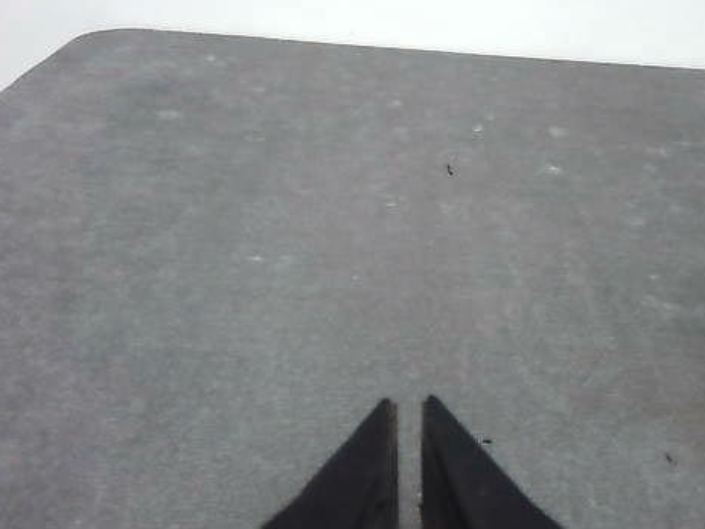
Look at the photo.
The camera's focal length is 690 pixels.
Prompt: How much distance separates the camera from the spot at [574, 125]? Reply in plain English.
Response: Approximately 55.4 cm.

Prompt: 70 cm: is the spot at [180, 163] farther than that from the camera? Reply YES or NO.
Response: NO

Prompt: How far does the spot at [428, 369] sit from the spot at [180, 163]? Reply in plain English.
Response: 24.4 cm

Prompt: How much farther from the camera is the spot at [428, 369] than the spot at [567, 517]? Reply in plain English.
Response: Roughly 6.2 cm.

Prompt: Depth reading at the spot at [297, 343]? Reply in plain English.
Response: It's 32.1 cm away.

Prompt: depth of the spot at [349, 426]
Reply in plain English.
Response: 27.9 cm from the camera.

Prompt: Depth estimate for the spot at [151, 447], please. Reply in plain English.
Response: 27.0 cm or so.

